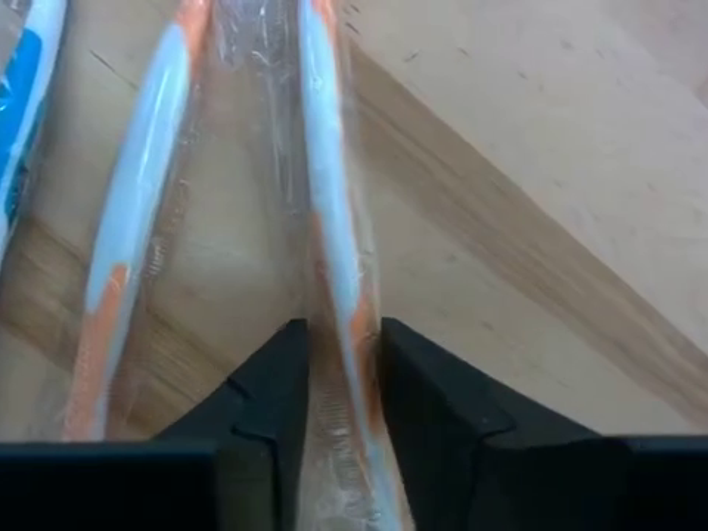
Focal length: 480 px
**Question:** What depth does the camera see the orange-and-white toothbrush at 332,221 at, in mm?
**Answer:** around 105 mm

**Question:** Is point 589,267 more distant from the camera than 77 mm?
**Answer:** yes

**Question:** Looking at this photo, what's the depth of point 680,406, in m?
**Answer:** around 0.122 m

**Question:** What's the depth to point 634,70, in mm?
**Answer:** around 117 mm

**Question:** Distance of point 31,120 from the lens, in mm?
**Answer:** around 94 mm

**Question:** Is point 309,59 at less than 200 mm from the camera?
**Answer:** yes

